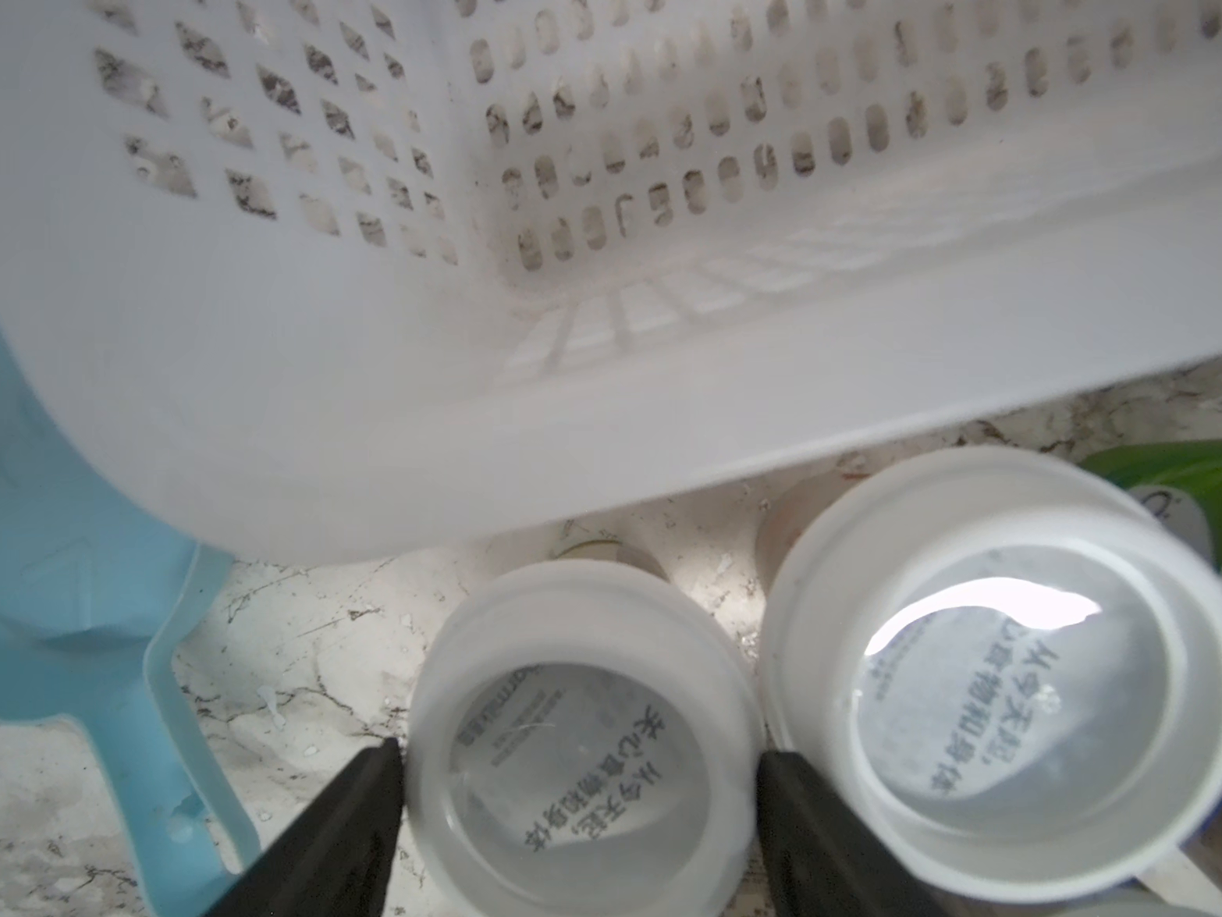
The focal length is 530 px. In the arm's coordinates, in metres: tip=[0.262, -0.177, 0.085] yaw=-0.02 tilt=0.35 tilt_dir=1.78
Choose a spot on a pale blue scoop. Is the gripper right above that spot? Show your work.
Pale blue scoop: at (5, 567)
Spot straight below the gripper: (576, 774)
Offset right in the image ≈ -0.206 m
Offset up in the image ≈ 0.011 m
Image right, in the arm's axes = (cos(yaw), sin(yaw)) = (cos(-0.02), sin(-0.02)) = (1.000, -0.020)
Image up, in the arm's axes = (-sin(yaw), cos(yaw)) = (0.020, 1.000)
Move = offset right × image right + offset up × image up = -0.206 × (1.000, -0.020) + 0.011 × (0.020, 1.000) = (-0.206, 0.015) m
Target = tip + move = (0.262, -0.177) + (-0.206, 0.015) = (0.056, -0.162) m
Length of the move = √((-0.206)² + 0.015²) = 0.207 m
Lined up (within 0.02 m)? 0.207 ≥ 0.02, so no
